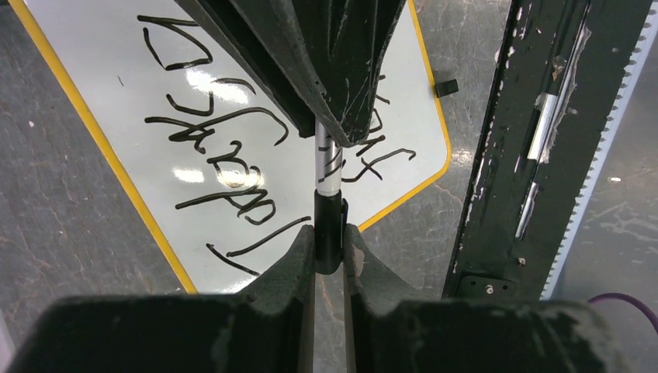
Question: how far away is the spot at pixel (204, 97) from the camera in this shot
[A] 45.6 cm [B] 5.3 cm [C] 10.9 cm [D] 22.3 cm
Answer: D

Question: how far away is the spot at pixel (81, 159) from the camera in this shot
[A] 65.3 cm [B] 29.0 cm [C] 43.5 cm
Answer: C

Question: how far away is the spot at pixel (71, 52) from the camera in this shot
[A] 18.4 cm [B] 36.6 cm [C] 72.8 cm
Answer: A

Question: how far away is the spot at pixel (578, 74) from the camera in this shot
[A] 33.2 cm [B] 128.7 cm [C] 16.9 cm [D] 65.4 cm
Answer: A

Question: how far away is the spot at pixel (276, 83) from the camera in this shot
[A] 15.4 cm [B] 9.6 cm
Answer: B

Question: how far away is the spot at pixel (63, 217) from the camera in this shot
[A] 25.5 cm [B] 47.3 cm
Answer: B

